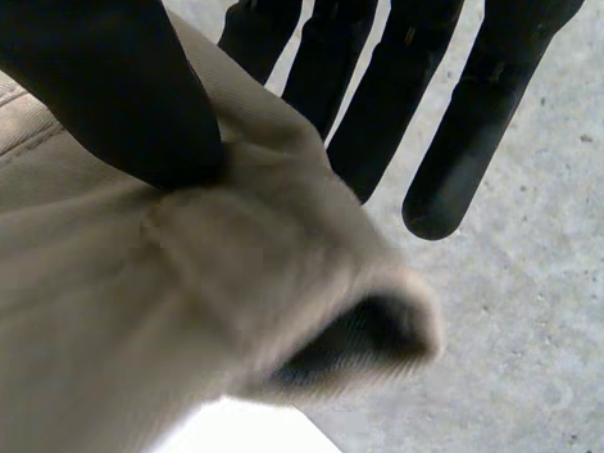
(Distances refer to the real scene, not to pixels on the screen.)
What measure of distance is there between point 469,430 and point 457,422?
0.053 feet

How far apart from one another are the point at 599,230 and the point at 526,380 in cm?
18.0

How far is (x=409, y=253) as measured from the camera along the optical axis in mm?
580

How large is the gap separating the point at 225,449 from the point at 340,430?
7.91 inches

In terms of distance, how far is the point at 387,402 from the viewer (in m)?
0.603

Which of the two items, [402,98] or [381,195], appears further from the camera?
[381,195]

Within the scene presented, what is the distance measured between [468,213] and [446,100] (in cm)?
12.6

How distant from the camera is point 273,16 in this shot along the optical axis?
147mm

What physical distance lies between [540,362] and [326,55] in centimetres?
52.3

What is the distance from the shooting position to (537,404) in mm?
567

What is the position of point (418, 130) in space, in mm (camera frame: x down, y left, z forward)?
(-107, -129, 566)

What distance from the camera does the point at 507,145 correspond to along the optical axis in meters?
0.548

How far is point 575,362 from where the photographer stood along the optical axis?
55.4 cm

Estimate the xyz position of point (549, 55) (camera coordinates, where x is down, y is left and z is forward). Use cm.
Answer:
(-17.7, -25.6, 53.1)

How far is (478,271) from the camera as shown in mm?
566

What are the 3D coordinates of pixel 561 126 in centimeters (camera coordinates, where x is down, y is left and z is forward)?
(-10.4, -26.9, 53.5)

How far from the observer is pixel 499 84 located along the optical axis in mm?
129

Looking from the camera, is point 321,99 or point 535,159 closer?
point 321,99

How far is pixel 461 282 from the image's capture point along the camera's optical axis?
0.572 metres

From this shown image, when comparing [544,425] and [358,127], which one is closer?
[358,127]

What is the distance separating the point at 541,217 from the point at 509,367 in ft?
0.556
